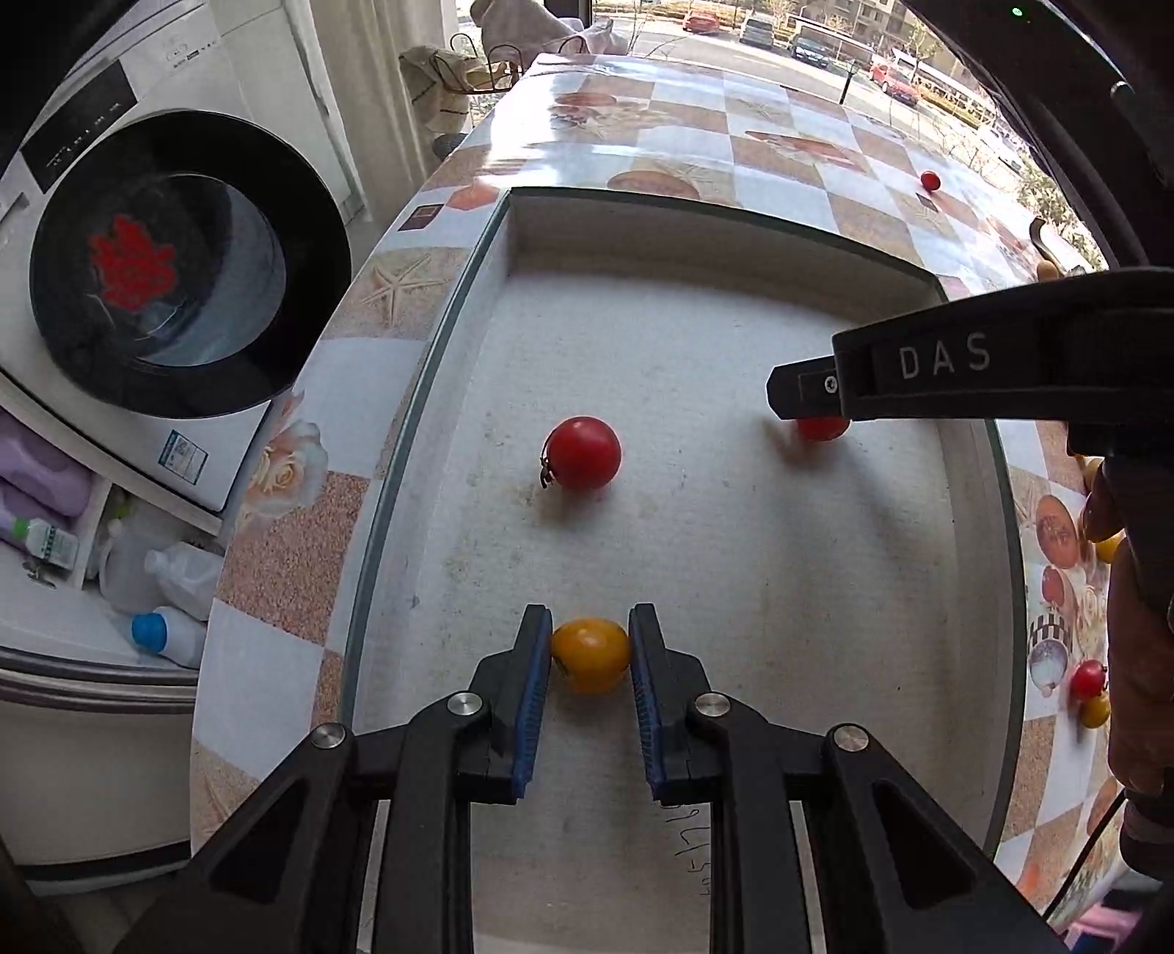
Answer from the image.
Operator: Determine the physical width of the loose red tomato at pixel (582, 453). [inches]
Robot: I'd put it at 1 in.
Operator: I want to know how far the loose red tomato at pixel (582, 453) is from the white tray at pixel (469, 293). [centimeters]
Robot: The distance is about 7 cm.
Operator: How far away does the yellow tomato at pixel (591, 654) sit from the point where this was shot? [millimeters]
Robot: The depth is 113 mm.
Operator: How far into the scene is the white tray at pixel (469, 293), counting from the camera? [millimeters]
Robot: I'd say 146 mm.
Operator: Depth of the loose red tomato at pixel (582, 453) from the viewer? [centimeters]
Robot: Looks like 13 cm.
